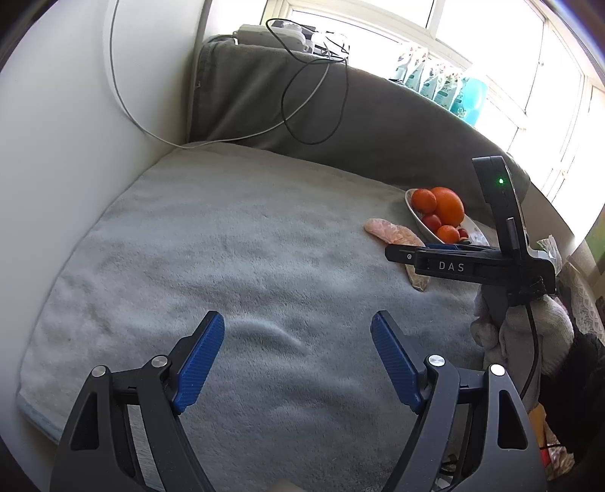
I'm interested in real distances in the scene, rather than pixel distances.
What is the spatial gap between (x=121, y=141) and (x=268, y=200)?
0.208 m

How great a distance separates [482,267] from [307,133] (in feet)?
1.160

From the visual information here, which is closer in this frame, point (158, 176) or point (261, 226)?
point (261, 226)

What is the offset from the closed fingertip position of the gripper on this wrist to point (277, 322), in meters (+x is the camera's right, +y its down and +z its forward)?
(-0.015, 0.017, 0.035)

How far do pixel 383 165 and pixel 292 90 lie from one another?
224 mm

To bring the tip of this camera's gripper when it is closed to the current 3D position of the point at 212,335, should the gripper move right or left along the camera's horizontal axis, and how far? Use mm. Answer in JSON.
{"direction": "left", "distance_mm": 40}

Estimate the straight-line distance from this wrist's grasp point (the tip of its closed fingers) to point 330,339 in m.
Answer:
0.052

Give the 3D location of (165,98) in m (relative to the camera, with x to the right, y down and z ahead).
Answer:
(-0.202, -0.233, 0.255)

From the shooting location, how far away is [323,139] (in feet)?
1.261

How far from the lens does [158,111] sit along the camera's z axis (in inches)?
9.91

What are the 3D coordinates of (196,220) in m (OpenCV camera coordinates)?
(-0.104, -0.033, 0.223)

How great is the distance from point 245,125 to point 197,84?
0.121 meters

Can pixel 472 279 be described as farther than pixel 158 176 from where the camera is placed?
No

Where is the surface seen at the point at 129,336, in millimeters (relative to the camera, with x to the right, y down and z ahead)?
(-117, 58, 122)

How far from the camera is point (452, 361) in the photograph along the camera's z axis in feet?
0.539

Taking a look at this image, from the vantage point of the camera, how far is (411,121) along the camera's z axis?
34.2cm

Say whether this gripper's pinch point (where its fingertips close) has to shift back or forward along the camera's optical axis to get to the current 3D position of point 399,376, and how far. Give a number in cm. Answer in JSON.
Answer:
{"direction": "back", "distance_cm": 5.9}

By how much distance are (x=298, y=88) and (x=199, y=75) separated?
17.2cm

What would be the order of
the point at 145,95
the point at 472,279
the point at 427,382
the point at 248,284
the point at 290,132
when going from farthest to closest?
the point at 290,132
the point at 145,95
the point at 248,284
the point at 472,279
the point at 427,382

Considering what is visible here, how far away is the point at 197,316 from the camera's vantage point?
151 millimetres

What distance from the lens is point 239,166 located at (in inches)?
12.72

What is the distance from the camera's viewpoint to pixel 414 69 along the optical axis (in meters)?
0.533

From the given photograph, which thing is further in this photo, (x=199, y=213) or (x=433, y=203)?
(x=433, y=203)

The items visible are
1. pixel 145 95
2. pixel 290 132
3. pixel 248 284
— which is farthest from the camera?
pixel 290 132

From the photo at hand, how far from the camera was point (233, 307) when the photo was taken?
164 millimetres

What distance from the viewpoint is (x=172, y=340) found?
0.429 feet

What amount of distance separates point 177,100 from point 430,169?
49.6 centimetres
